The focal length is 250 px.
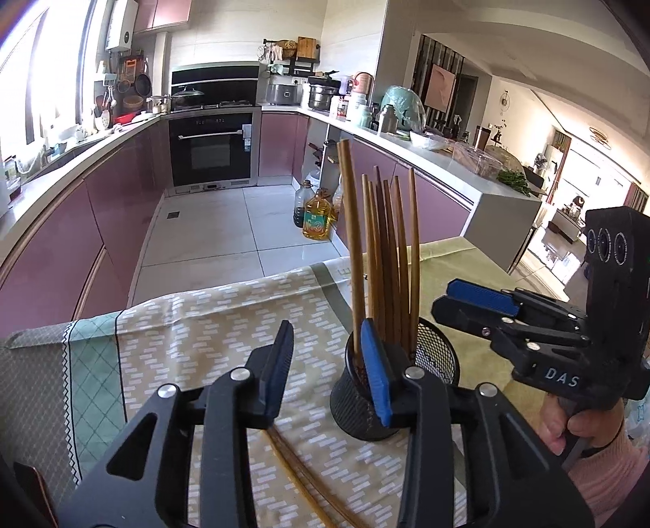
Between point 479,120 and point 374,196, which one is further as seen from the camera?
point 479,120

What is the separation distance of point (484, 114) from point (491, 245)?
14.424 ft

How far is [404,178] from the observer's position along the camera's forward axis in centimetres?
93.4

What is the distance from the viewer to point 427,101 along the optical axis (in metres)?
2.892

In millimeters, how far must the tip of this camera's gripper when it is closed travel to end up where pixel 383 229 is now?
93

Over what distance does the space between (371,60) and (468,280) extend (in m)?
1.790

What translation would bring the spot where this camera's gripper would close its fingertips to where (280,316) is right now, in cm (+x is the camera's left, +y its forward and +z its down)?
(5.5, 16.4, 3.0)

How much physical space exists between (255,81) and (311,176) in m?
1.287

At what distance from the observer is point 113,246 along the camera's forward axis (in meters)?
0.856

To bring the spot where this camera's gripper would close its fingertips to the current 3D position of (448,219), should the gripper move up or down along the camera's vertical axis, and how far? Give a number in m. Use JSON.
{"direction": "up", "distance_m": 0.180}

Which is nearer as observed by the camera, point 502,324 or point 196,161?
point 502,324

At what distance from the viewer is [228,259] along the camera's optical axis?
1.468m

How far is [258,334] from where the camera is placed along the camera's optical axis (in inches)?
10.70

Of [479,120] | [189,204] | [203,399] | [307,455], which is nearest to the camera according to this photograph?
[203,399]

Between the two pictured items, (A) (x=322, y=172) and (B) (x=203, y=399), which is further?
(A) (x=322, y=172)

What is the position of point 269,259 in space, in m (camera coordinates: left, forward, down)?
(0.355, 1.538, -0.021)

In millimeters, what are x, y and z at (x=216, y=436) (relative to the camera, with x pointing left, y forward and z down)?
(29, 50, 46)

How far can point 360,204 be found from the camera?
1316 millimetres

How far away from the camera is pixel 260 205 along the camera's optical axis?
204.1cm

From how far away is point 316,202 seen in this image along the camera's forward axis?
1.652 metres

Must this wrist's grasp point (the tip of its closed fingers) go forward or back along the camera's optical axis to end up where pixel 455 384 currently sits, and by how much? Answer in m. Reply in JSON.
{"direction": "forward", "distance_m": 0.020}

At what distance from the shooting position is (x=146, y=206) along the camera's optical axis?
4.693ft

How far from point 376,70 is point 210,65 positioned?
1.630 m

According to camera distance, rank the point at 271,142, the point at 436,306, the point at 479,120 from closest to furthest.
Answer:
the point at 436,306 → the point at 271,142 → the point at 479,120

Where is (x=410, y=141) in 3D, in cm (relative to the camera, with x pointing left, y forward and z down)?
(-41.2, 108.2, -59.6)

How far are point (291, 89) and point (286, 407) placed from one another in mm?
2550

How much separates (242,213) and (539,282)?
11.669 ft
